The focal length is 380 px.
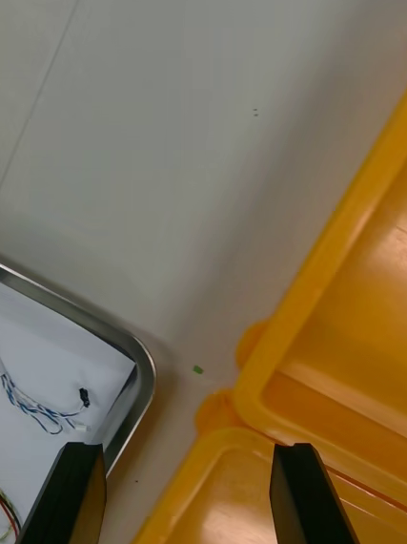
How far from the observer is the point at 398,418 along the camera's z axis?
0.966 feet

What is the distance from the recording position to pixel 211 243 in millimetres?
274

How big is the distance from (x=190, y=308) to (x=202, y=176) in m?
0.097

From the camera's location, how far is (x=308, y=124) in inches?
10.23

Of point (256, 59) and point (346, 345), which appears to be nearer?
point (256, 59)

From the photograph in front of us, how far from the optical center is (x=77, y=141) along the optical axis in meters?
0.261

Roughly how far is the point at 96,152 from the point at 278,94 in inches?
5.18

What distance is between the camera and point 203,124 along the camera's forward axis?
10.22 inches

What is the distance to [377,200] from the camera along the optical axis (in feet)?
0.667

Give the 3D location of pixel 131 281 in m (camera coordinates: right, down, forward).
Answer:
(-0.054, 0.007, 0.278)

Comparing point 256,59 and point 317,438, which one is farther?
point 256,59

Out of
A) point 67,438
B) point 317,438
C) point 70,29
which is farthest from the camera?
point 67,438

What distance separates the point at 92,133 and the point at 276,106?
128 mm

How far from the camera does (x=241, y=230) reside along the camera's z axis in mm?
273

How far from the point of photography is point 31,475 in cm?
30.1

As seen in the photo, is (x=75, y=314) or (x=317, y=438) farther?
(x=75, y=314)

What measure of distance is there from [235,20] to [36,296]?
0.774ft

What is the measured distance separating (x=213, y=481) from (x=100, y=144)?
27.5 centimetres

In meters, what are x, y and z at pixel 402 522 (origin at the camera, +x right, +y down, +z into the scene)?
(0.124, 0.155, 0.236)

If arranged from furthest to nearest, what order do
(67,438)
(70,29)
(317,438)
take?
1. (67,438)
2. (70,29)
3. (317,438)

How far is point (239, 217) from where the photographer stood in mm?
271

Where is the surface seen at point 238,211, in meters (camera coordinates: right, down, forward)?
(0.025, -0.043, 0.270)

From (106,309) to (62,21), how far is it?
0.201m
